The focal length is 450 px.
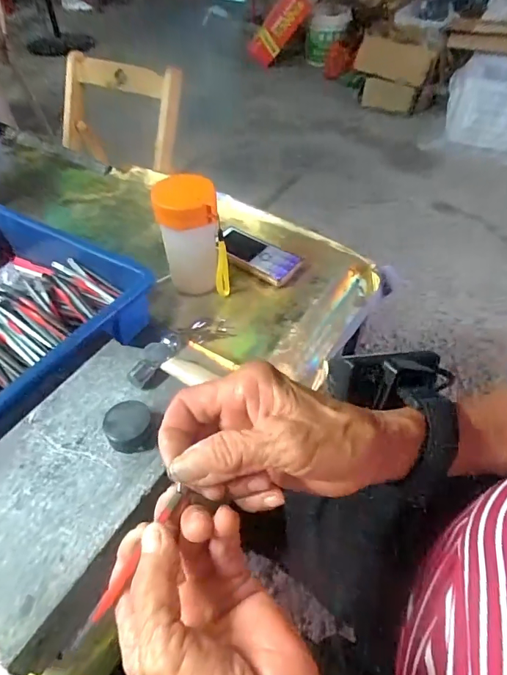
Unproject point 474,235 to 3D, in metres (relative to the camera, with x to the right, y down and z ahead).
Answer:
(0.825, -0.381, 1.691)

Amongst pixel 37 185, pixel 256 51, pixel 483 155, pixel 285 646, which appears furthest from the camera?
pixel 256 51

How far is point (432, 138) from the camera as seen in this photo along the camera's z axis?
206.9cm

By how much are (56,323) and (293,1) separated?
91.43 inches

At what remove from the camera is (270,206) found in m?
1.900

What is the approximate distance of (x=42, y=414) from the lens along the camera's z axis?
38.0 centimetres

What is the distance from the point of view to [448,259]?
61.98 inches

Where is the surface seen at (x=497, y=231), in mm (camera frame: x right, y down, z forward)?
(938, -406, 1740)

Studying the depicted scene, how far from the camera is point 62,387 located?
399 millimetres

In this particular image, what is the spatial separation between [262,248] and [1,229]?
33.4cm

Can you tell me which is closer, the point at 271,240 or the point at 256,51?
the point at 271,240

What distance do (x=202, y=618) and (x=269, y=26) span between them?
9.138 ft

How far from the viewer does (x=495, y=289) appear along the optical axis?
146.6 cm

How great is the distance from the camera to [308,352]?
527 mm

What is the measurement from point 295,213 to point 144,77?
2.879ft

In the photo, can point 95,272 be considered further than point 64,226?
No

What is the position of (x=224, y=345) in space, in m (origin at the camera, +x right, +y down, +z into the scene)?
(-0.033, 0.009, 0.515)

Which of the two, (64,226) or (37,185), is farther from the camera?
(37,185)

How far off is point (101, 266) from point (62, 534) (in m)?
0.300

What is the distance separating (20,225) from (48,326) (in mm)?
179

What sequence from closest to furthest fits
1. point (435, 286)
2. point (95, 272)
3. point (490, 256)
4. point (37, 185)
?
point (95, 272) → point (37, 185) → point (435, 286) → point (490, 256)

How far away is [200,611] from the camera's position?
0.702ft

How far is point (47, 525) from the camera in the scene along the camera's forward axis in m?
0.320
